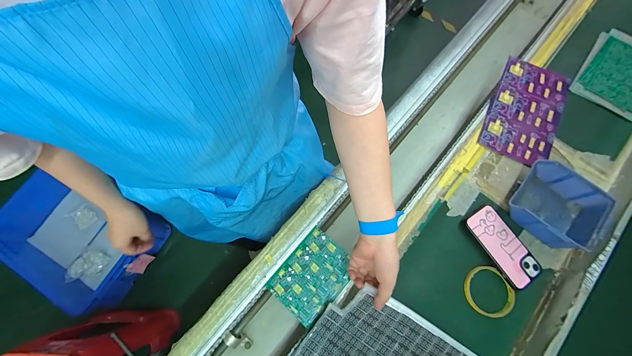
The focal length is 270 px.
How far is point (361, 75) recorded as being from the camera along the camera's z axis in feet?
0.92

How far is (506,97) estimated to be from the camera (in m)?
0.60

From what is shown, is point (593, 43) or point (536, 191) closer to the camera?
point (536, 191)

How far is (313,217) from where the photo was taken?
536mm

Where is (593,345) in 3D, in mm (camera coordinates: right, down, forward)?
(1259, 760, 1207)

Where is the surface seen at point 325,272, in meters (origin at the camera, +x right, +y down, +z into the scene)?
(0.017, 0.181, 0.509)

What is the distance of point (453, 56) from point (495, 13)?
19.4 cm

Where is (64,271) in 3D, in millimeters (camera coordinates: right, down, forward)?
(-1058, 393, 1123)

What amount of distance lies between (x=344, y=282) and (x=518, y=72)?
24.72 inches

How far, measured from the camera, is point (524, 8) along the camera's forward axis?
0.85 metres

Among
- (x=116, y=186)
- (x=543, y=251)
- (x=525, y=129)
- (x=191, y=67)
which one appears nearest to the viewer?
(x=191, y=67)

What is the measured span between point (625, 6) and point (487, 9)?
1.258ft

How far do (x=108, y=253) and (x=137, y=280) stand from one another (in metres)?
0.19

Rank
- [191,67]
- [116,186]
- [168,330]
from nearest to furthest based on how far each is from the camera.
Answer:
[191,67] < [116,186] < [168,330]

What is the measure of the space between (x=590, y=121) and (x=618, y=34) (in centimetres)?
25.5

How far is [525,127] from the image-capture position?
58.1 centimetres

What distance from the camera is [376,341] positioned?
42.9 centimetres

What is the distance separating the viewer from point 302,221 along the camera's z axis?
53.4cm

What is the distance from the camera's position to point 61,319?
1.16 metres

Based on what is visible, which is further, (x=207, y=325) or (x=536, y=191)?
(x=536, y=191)

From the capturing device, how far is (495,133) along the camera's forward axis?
576 millimetres

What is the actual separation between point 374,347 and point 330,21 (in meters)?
0.46

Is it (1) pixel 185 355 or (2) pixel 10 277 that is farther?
(2) pixel 10 277
